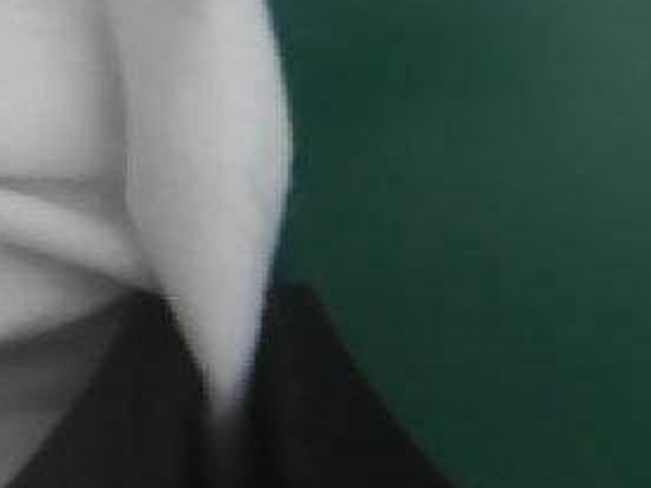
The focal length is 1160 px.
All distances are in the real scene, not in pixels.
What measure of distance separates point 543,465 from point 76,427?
0.081m

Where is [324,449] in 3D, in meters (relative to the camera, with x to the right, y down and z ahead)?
(0.000, 0.015, 0.090)

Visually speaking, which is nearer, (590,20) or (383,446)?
(383,446)

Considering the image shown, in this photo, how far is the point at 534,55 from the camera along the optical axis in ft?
0.416

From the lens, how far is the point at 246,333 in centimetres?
10.8

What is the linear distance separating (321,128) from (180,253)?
24mm

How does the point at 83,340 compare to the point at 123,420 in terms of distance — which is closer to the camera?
the point at 123,420

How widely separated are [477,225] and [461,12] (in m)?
0.026

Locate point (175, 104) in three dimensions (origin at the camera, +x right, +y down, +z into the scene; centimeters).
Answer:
(-1.4, -1.3, 10.7)

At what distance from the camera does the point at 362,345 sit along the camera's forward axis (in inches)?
5.57

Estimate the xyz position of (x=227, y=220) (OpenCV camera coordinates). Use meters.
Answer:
(-0.009, -0.002, 0.110)

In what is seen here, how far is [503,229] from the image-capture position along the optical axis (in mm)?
137

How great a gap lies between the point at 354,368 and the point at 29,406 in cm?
4.6

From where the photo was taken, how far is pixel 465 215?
0.444 feet

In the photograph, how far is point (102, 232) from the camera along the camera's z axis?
0.391ft

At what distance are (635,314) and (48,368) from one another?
70mm

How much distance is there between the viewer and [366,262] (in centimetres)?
13.6

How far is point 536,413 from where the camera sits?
0.498 ft

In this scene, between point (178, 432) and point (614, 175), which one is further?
point (614, 175)

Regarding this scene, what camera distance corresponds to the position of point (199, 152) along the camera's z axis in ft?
0.355

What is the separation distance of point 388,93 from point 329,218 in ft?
0.053
